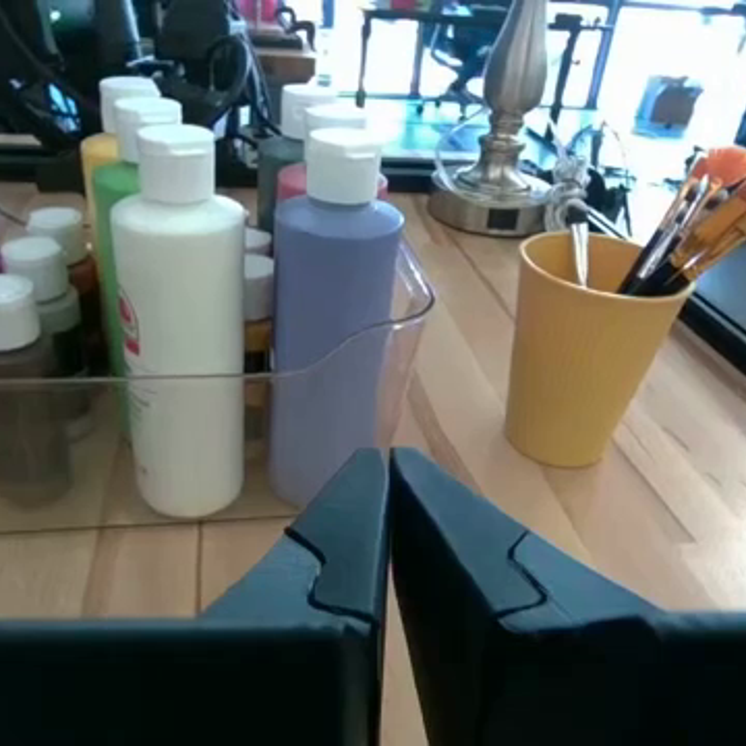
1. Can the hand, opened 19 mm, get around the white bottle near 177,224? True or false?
False
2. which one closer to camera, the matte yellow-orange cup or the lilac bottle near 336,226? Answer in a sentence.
In the comparison between the matte yellow-orange cup and the lilac bottle near 336,226, the closer to the camera is the lilac bottle.
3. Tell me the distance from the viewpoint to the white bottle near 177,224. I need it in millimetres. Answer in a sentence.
The estimated depth of the white bottle near 177,224 from the camera is 229 mm.
